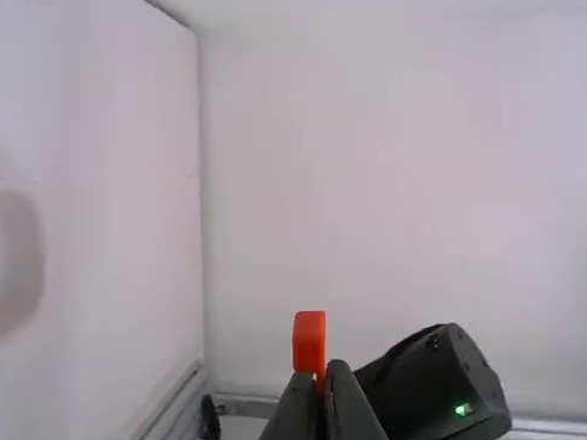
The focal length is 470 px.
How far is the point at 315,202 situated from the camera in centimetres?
93.8

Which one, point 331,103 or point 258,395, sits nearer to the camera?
point 331,103

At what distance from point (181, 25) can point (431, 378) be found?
0.814 meters

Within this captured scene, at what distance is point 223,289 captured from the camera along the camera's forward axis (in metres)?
0.998

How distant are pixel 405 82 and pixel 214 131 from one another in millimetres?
394

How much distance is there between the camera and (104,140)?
2.088ft

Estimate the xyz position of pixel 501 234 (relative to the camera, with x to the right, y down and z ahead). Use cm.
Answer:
(40.2, 2.8, 87.7)

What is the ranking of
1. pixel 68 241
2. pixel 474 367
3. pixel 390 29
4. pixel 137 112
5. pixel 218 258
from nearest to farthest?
pixel 474 367 → pixel 68 241 → pixel 137 112 → pixel 390 29 → pixel 218 258

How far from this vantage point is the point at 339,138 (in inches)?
36.01

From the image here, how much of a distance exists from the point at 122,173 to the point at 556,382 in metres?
0.883

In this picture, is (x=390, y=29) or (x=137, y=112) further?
(x=390, y=29)

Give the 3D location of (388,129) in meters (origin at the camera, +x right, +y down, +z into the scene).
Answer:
(0.184, -0.176, 0.895)

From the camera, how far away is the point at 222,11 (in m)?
0.818

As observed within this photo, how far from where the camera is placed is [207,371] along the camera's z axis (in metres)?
0.971

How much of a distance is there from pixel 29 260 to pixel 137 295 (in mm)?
283

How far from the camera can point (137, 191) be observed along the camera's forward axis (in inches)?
28.66

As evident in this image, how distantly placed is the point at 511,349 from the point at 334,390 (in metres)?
0.951

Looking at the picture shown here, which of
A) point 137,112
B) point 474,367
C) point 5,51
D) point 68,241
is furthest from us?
point 137,112

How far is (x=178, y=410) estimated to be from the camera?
82.2 cm

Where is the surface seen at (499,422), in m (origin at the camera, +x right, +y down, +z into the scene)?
(0.122, 0.120, 0.268)

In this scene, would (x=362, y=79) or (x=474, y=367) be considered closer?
(x=474, y=367)

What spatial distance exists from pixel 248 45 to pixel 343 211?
14.92 inches

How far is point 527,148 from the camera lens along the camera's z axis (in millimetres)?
850
